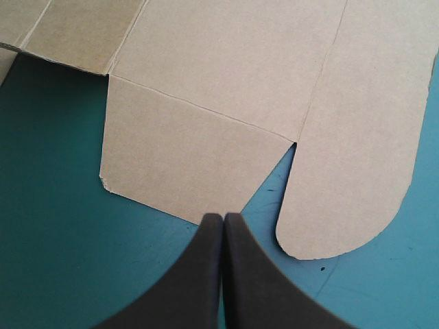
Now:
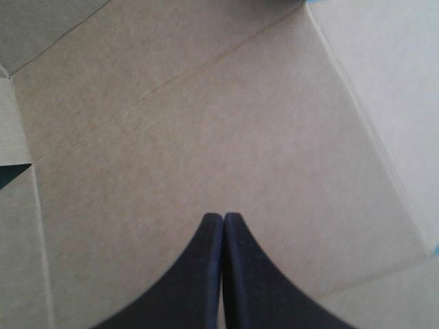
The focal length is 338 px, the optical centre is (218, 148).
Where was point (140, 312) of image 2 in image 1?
on the gripper
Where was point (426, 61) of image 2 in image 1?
out of view
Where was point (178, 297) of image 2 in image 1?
on the gripper
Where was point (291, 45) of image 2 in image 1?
out of view
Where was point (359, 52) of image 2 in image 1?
out of view
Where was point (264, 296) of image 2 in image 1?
on the gripper
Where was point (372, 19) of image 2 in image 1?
out of view
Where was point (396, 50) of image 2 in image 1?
out of view
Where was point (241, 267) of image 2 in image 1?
on the gripper
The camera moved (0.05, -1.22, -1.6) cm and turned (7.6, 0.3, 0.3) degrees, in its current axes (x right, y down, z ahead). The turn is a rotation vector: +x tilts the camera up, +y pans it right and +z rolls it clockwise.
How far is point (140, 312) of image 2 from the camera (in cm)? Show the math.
Same point in image 1: it moves with the camera, so can't triangulate
Estimated depth ≈ 6.3 cm
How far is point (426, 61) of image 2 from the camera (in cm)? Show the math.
Same point in image 1: out of view, so can't triangulate
Estimated depth ≈ 37.0 cm
